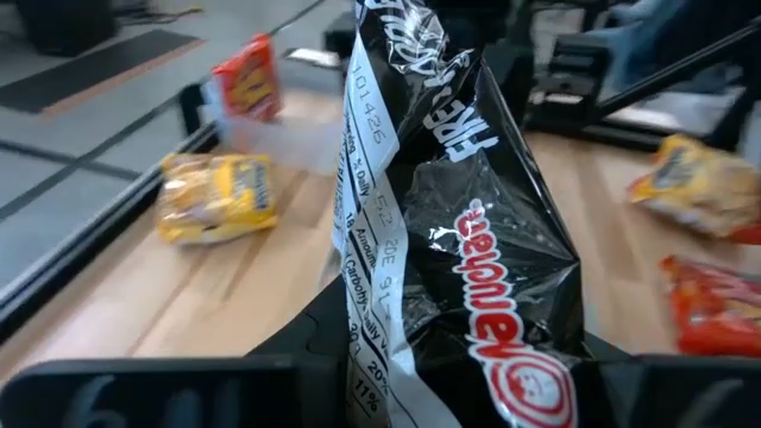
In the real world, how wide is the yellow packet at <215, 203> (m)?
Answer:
0.111 m.
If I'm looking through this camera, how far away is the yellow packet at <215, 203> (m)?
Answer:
0.385 m.
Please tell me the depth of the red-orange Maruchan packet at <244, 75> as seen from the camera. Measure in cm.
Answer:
48.3 cm.
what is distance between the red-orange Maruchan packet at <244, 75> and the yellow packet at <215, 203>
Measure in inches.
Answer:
7.6 in.
